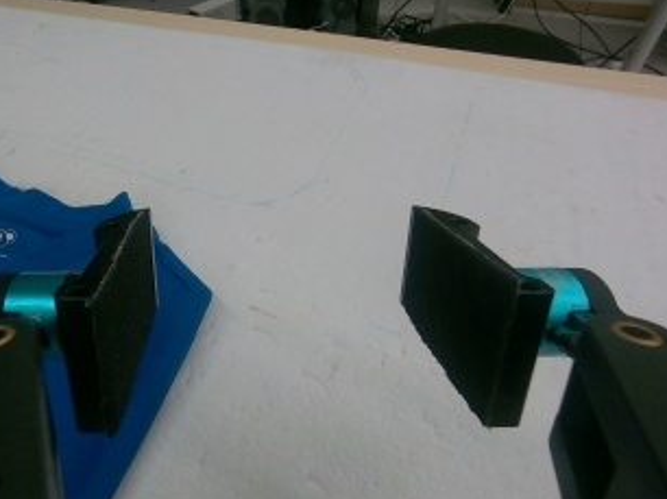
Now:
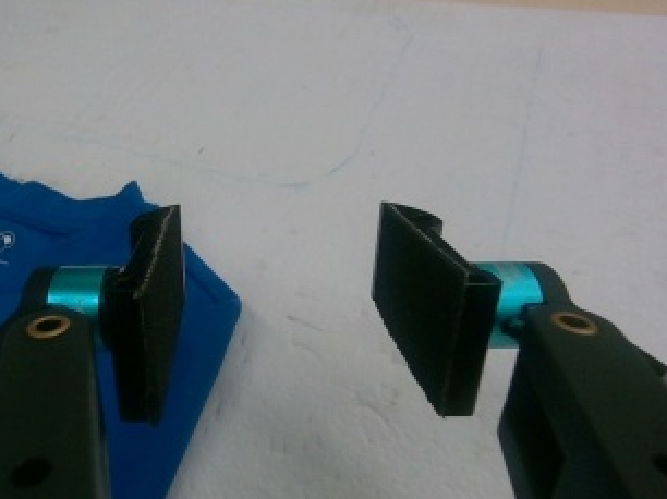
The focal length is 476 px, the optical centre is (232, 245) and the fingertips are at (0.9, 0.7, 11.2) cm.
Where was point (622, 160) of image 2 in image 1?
[526, 195]
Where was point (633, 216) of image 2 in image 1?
[530, 239]
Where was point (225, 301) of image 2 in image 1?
[198, 293]
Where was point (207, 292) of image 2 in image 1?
[183, 285]
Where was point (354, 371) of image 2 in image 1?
[302, 350]
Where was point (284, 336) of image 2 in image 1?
[246, 323]
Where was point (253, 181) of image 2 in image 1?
[227, 199]
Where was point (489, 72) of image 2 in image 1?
[429, 120]
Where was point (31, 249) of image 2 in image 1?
[30, 246]
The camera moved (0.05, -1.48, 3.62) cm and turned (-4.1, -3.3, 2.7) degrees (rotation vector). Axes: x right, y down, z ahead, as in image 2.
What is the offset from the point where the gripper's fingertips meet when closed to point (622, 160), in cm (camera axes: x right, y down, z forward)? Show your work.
Match in image 1: (526, 195)
Lens distortion: small
Corrected for the turn = (526, 195) rotated by (4.1, 3.3, -2.7) degrees = (565, 142)
Shift in x = 565 - 622 = -57 px
Pixels from centre = 565 - 232 = 333 px
Depth = (focal length · move right - pixels from centre · move ahead) / shift = (476 · 0.05 - 333 · 3.62) / (-57) = (23.8 - 1205.46) / (-57) = -1181.66 / (-57) = 20.7 cm
Right of the camera ≈ 17.1 cm
Down from the camera ≈ -3.8 cm
From the fingertips = (right, down, depth) - fingertips = (17.1, -3.8, 20.7) - (0.9, 0.7, 11.2) = (16.2, -4.5, 9.5) cm
Would the fingertips close on that exact spot? no
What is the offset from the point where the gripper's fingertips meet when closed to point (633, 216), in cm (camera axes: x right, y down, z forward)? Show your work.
Match in image 1: (530, 239)
Lens distortion: small
Corrected for the turn = (530, 239) rotated by (4.1, 3.3, -2.7) degrees = (570, 189)
Shift in x = 570 - 633 = -63 px
Pixels from centre = 570 - 232 = 338 px
Depth = (focal length · move right - pixels from centre · move ahead) / shift = (476 · 0.05 - 338 · 3.62) / (-63) = (23.8 - 1223.56) / (-63) = -1199.76 / (-63) = 19.0 cm
Right of the camera ≈ 16.2 cm
Down from the camera ≈ -1.2 cm
From the fingertips = (right, down, depth) - fingertips = (16.2, -1.2, 19.0) - (0.9, 0.7, 11.2) = (15.3, -1.9, 7.8) cm
Would the fingertips close on that exact spot? no
